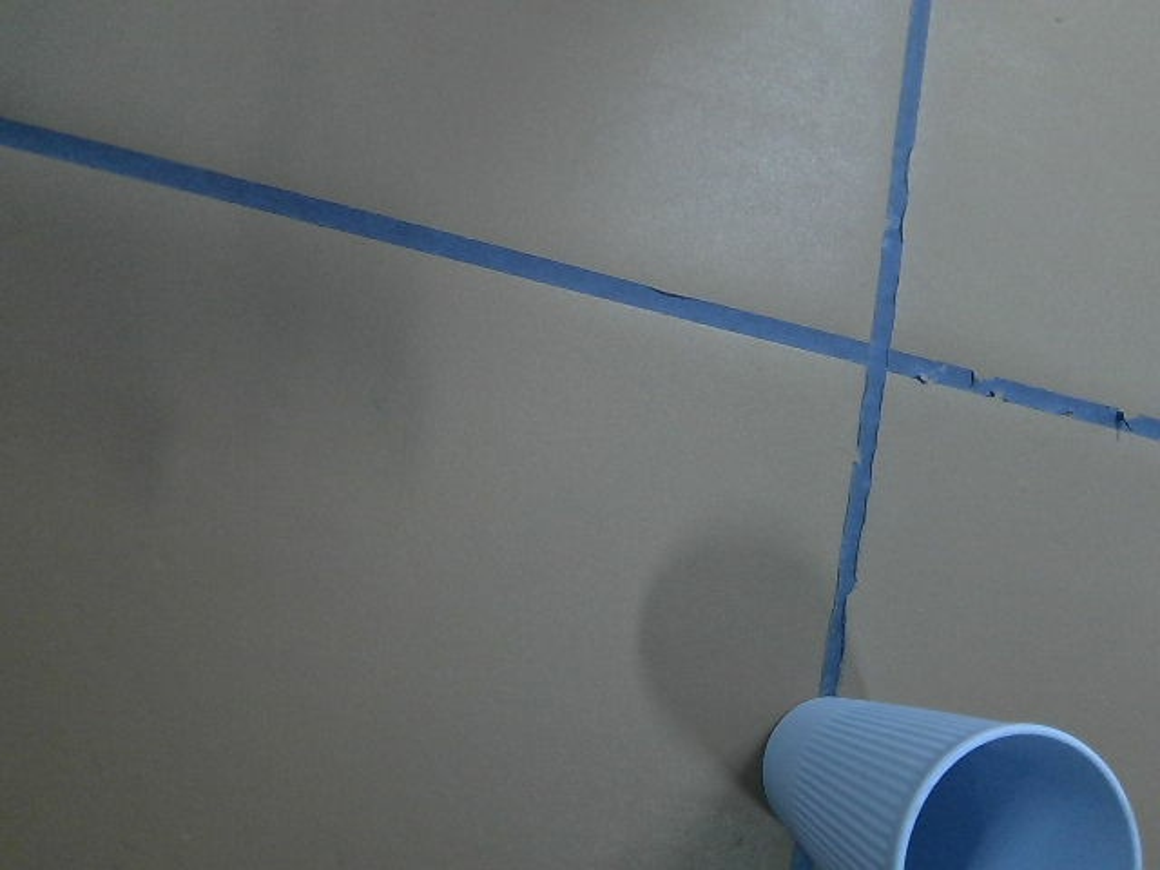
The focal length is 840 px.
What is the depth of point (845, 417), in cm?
35.9
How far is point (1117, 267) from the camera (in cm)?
39.9
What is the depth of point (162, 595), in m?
0.29
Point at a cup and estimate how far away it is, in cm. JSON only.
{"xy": [879, 787], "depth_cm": 25.3}
